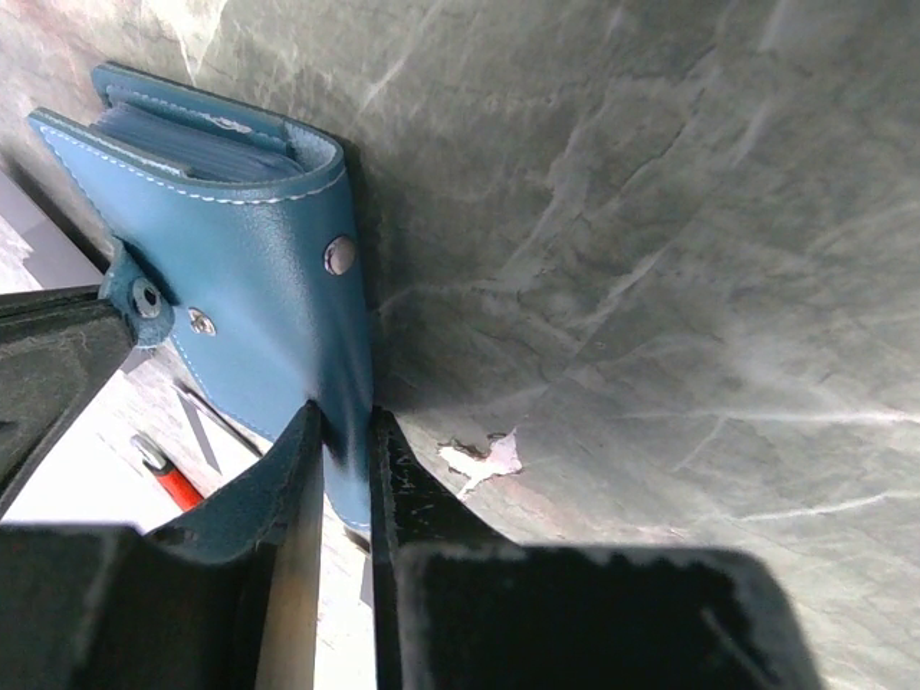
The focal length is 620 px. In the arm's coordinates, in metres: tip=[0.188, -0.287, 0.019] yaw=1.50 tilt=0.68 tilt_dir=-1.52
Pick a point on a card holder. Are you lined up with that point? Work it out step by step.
Card holder: at (209, 178)
Going straight down, the gripper lands at: (380, 393)
Gap right in the image ≈ -0.025 m
Gap up in the image ≈ 0.062 m
Image right, in the arm's axes = (cos(yaw), sin(yaw)) = (cos(1.50), sin(1.50)) = (0.071, 0.997)
Image up, in the arm's axes = (-sin(yaw), cos(yaw)) = (-0.997, 0.071)
Move = gap right × image right + gap up × image up = -0.025 × (0.071, 0.997) + 0.062 × (-0.997, 0.071) = (-0.064, -0.021) m
Target = tip + move = (0.188, -0.287) + (-0.064, -0.021) = (0.124, -0.308) m
Length of the move = √((-0.064)² + (-0.021)²) = 0.067 m
Lined up (within 0.02 m)? 0.067 ≥ 0.02, so no
